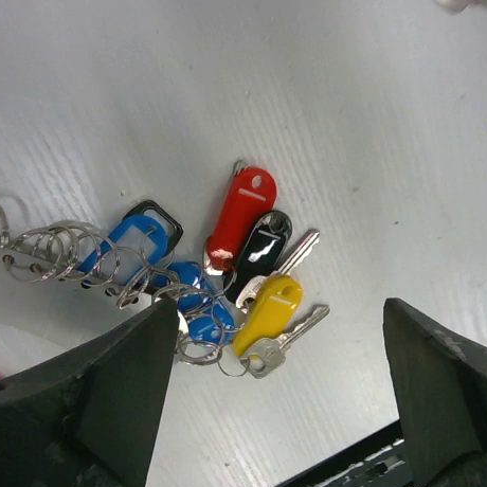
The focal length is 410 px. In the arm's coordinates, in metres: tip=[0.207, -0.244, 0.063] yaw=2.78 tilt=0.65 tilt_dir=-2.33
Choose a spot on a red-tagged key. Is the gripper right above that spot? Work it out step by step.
Red-tagged key: pixel (251, 196)
Where the gripper would land: (251, 268)
Gap right in the picture ≈ 0.000 m
Gap up in the picture ≈ 0.033 m
Picture right, in the arm's axes = (cos(yaw), sin(yaw)) = (cos(2.78), sin(2.78)) = (-0.935, 0.354)
Picture up, in the arm's axes = (-sin(yaw), cos(yaw)) = (-0.354, -0.935)
Move = gap right × picture right + gap up × picture up = 0.000 × (-0.935, 0.354) + 0.033 × (-0.354, -0.935) = (-0.012, -0.031) m
Target = tip + move = (0.207, -0.244) + (-0.012, -0.031) = (0.195, -0.275) m
Length of the move = √((-0.012)² + (-0.031)²) = 0.033 m
Lined up (within 0.02 m)? 0.033 ≥ 0.02, so no
